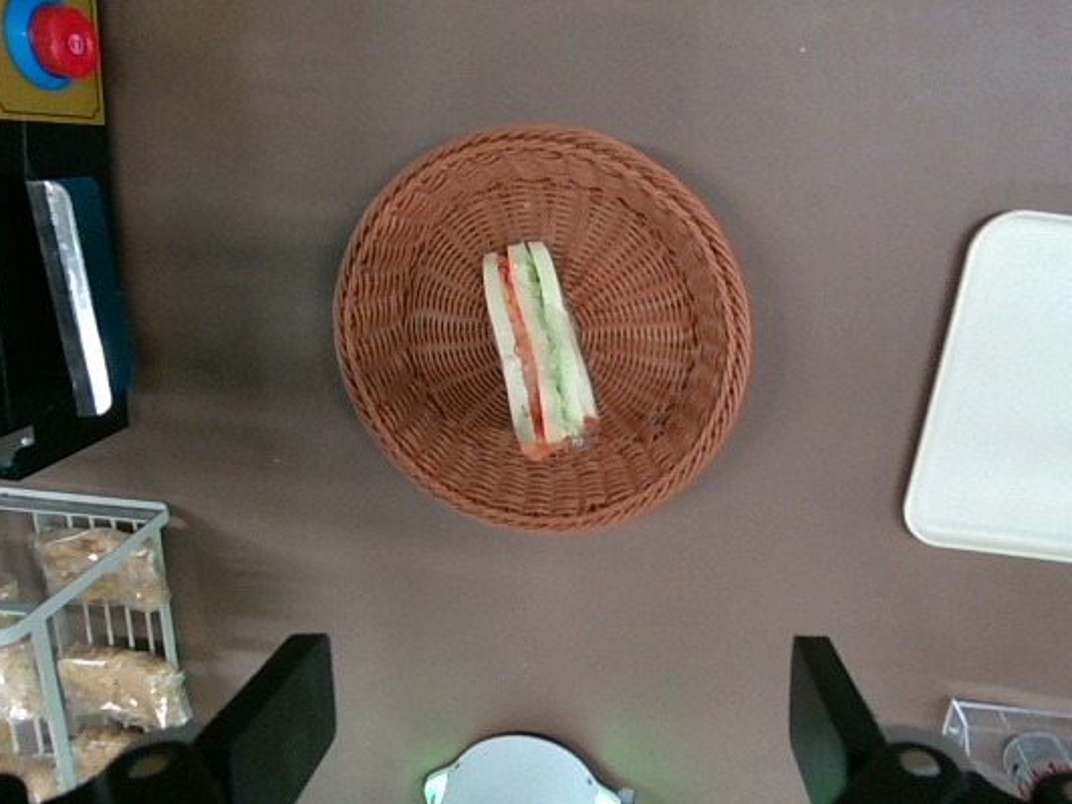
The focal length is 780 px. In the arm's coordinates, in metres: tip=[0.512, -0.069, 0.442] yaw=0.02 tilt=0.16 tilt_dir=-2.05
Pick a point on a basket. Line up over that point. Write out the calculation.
Basket: at (649, 277)
Going straight down, the gripper lands at: (651, 291)
Offset right in the picture ≈ -0.002 m
Offset up in the picture ≈ 0.010 m
Picture right, in the arm's axes = (cos(yaw), sin(yaw)) = (cos(0.02), sin(0.02)) = (1.000, 0.020)
Picture up, in the arm's axes = (-sin(yaw), cos(yaw)) = (-0.020, 1.000)
Move = offset right × picture right + offset up × picture up = -0.002 × (1.000, 0.020) + 0.010 × (-0.020, 1.000) = (-0.002, 0.010) m
Target = tip + move = (0.512, -0.069) + (-0.002, 0.010) = (0.510, -0.059) m
Length of the move = √((-0.002)² + 0.010²) = 0.010 m
Lined up already (within 0.02 m)? 0.010 < 0.02, so yes
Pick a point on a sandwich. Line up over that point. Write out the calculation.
Sandwich: at (547, 377)
Going straight down, the gripper lands at: (651, 291)
Offset right in the picture ≈ -0.063 m
Offset up in the picture ≈ -0.041 m
Picture right, in the arm's axes = (cos(yaw), sin(yaw)) = (cos(0.02), sin(0.02)) = (1.000, 0.020)
Picture up, in the arm's axes = (-sin(yaw), cos(yaw)) = (-0.020, 1.000)
Move = offset right × picture right + offset up × picture up = -0.063 × (1.000, 0.020) + (-0.041) × (-0.020, 1.000) = (-0.062, -0.042) m
Target = tip + move = (0.512, -0.069) + (-0.062, -0.042) = (0.450, -0.111) m
Length of the move = √((-0.062)² + (-0.042)²) = 0.075 m
Lined up already (within 0.02 m)? 0.075 ≥ 0.02, so no
